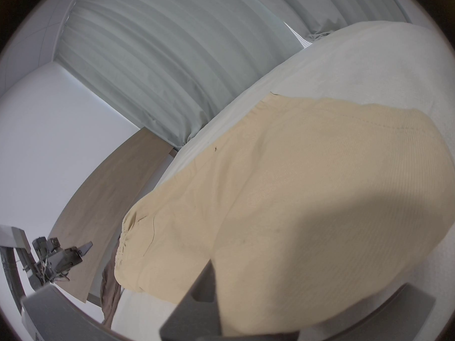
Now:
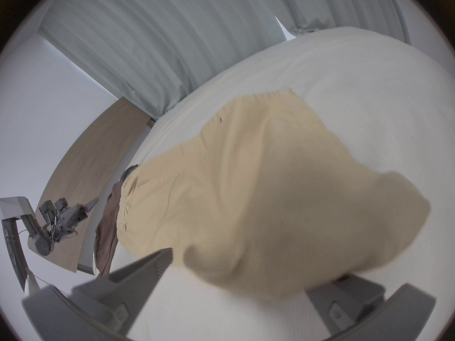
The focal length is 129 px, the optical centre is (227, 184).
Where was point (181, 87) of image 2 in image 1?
[201, 114]
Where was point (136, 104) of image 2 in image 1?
[158, 134]
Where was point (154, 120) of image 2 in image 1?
[177, 149]
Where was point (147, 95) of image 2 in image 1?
[168, 124]
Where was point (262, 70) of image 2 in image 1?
[295, 73]
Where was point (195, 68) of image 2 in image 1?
[213, 93]
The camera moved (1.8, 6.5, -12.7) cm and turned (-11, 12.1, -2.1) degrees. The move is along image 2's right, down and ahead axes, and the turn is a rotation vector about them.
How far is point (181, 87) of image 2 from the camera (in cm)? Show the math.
In image 1: (201, 114)
Lens distortion: too large to triangulate
Estimated depth: about 93.3 cm
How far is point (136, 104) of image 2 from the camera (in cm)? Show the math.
In image 1: (158, 134)
Lens distortion: too large to triangulate
Estimated depth: about 100.6 cm
